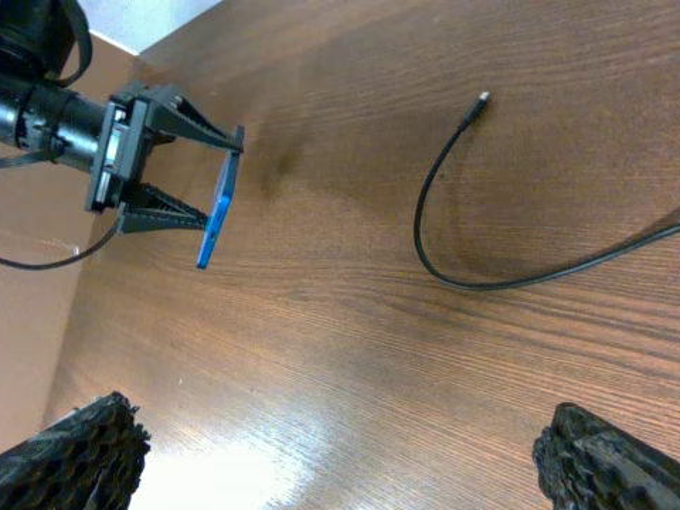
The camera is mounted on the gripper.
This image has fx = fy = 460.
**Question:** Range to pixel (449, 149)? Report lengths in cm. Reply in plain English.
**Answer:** 34.8 cm.

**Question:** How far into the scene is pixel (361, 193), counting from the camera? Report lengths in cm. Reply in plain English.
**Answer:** Its depth is about 40.4 cm.

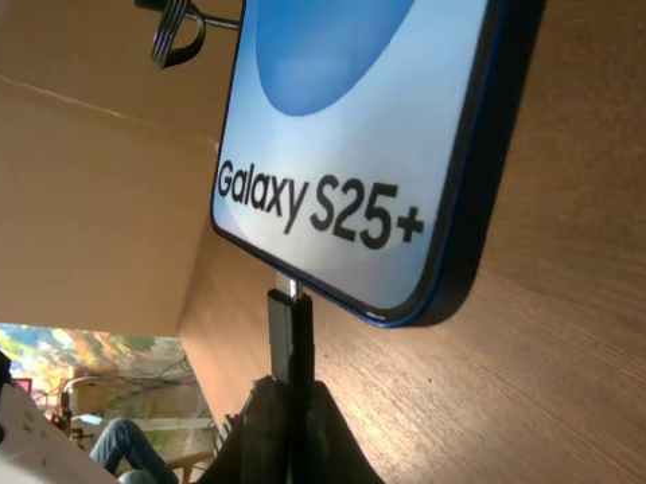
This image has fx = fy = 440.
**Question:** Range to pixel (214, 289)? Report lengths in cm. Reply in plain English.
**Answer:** 73.6 cm.

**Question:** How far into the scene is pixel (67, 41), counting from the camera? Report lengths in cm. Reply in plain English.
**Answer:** Its depth is about 62.9 cm.

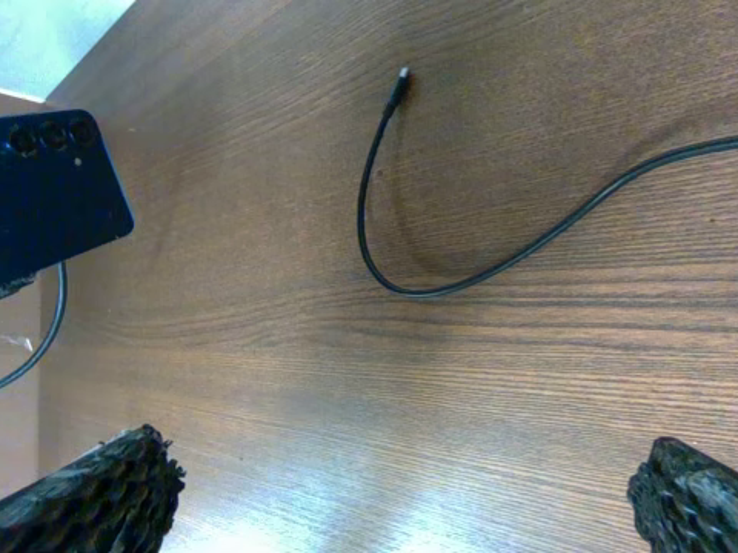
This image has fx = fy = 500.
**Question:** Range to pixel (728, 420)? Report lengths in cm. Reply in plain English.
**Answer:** 18.6 cm.

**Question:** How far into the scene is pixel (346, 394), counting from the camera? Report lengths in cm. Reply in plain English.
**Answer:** Its depth is about 34.2 cm.

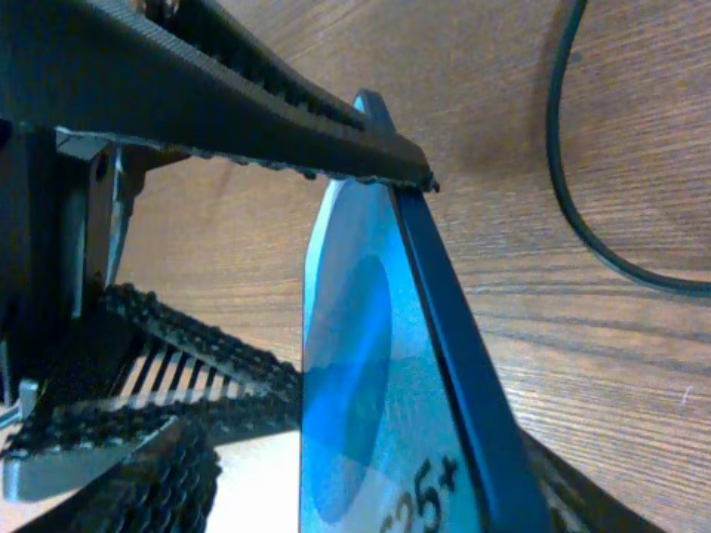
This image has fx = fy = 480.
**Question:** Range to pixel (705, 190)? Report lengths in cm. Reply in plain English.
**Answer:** 14.5 cm.

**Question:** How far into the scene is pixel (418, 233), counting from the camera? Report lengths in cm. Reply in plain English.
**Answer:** Its depth is about 9.0 cm.

